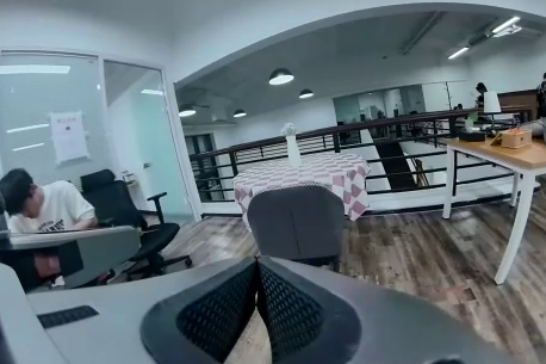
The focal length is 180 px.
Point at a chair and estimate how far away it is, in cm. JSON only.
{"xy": [295, 221], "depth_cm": 70.4}
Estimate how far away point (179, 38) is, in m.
2.271
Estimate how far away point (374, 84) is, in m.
5.153
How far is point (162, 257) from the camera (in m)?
1.688
